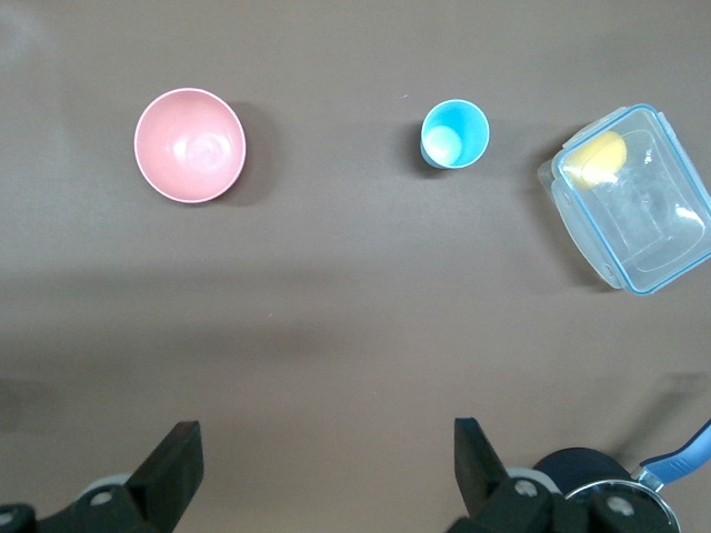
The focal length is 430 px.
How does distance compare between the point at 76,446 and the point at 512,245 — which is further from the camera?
the point at 76,446

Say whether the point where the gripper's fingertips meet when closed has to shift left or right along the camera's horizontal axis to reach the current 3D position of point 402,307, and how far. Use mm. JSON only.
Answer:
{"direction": "right", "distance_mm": 71}

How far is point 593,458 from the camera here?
57.5 cm

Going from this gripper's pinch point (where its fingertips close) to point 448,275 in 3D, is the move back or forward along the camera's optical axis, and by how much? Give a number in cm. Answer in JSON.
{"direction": "forward", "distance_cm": 41.4}

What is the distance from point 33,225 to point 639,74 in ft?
2.698

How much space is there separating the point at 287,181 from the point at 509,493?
0.511 m

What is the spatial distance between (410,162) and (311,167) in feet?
0.425

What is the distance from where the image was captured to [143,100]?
1.828 feet

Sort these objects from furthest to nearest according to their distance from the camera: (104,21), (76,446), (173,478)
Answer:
(76,446)
(104,21)
(173,478)

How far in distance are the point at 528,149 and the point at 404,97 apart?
17.5 centimetres

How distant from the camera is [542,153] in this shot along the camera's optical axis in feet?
1.834

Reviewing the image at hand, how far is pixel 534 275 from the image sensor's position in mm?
576

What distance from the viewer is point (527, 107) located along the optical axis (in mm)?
553

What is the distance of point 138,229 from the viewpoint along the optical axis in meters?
0.575

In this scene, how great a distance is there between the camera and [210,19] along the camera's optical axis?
21.48 inches

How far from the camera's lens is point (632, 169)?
513mm

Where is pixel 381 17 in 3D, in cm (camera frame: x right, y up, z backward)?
(3.0, 31.9, -54.3)

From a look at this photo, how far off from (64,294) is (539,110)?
2.237 feet

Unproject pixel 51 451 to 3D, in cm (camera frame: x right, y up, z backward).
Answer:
(-44.0, -26.3, -61.0)

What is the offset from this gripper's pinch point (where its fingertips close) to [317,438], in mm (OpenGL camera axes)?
(-47, -180, -440)

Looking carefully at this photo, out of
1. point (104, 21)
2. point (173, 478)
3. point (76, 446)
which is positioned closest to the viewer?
point (173, 478)

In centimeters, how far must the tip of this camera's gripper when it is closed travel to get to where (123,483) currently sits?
7.2

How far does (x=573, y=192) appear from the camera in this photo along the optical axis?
0.488m

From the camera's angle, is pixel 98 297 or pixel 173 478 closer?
pixel 173 478

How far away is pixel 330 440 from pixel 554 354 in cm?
33.3

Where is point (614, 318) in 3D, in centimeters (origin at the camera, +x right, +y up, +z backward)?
(34.9, -6.8, -58.1)
